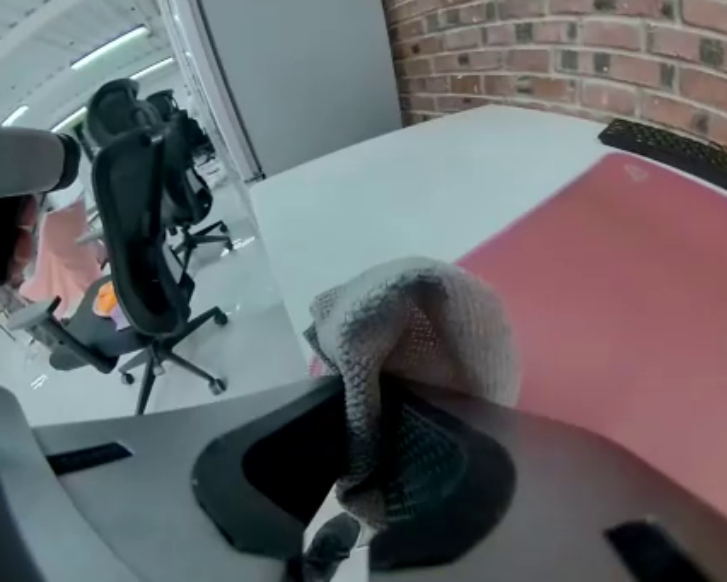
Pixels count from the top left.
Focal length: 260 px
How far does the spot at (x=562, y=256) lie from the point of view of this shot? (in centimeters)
about 14.9 cm
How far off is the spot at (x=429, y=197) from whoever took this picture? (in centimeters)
about 23.6 cm
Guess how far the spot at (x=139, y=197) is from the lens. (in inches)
about 24.6 in
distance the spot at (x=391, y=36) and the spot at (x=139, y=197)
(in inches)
about 38.7 in
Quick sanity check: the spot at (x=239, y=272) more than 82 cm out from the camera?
yep
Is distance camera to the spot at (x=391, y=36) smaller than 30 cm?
nope
